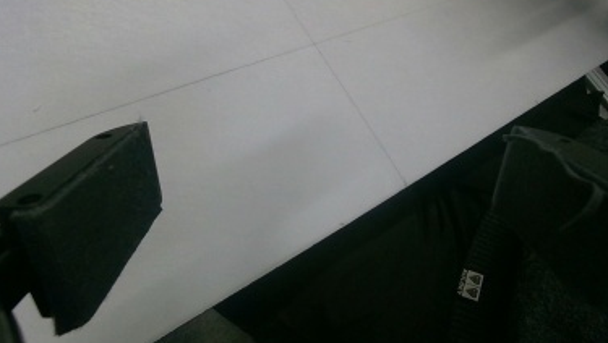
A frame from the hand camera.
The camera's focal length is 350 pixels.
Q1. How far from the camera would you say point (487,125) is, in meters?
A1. Roughly 0.248 meters.

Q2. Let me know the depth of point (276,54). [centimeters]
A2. Depth: 21.3 centimeters.

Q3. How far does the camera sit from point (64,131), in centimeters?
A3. Its depth is about 16.0 centimeters.

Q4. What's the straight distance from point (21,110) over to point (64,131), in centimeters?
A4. Somewhere around 2.0 centimeters.

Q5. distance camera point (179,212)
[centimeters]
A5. 16.3 centimeters, roughly.

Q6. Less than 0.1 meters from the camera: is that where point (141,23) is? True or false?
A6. False.

